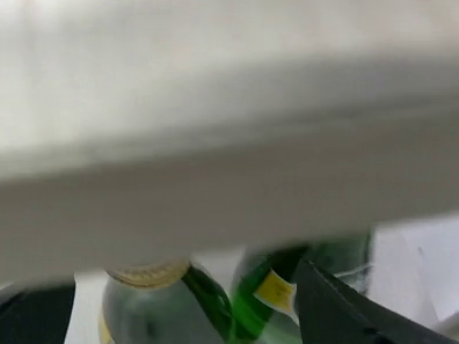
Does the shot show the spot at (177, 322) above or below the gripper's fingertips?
below
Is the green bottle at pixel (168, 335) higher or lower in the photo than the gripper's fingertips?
lower
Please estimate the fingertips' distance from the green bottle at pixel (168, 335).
approximately 0.046 meters
